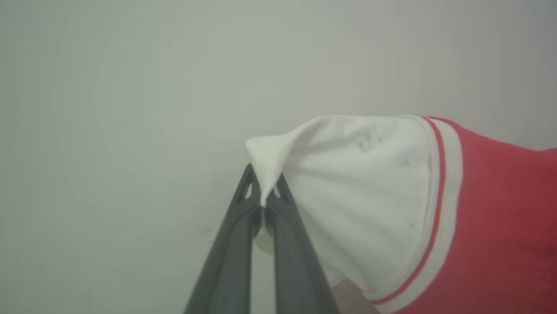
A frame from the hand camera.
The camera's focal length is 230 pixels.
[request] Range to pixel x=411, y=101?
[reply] About 24.8 centimetres
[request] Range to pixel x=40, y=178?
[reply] About 27.6 centimetres
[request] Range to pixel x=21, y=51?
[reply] About 21.7 centimetres
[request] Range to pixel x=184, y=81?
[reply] About 23.6 centimetres
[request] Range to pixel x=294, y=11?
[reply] About 21.3 centimetres
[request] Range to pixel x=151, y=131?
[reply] About 25.5 centimetres
